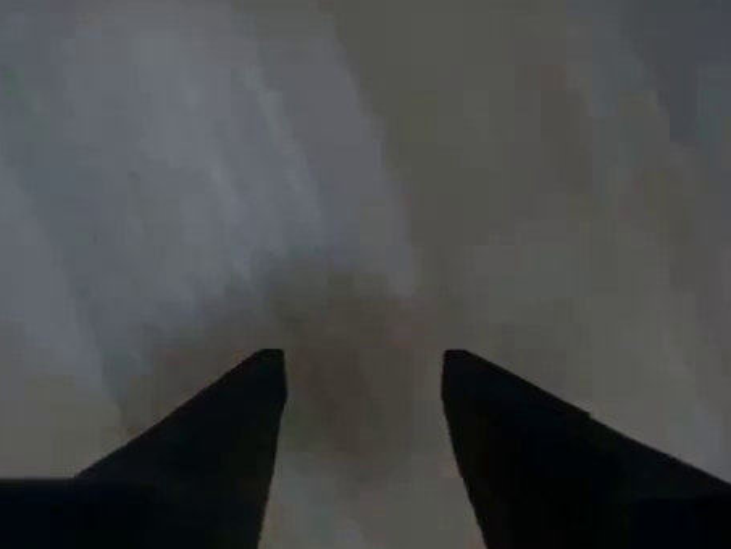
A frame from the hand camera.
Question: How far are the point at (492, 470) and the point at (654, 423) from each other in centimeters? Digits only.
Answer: 8.0

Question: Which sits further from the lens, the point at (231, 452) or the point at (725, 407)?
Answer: point at (725, 407)

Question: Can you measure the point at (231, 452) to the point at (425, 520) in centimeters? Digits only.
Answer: 8.6

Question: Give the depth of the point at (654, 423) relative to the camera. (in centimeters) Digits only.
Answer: 14.3

